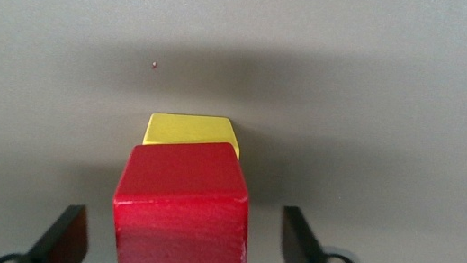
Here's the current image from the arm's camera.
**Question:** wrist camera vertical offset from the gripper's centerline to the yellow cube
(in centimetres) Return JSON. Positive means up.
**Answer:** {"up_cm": 3.4}

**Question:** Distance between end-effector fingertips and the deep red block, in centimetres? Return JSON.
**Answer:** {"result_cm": 4.4}

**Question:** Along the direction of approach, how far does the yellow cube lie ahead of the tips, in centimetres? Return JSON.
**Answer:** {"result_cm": 3.1}

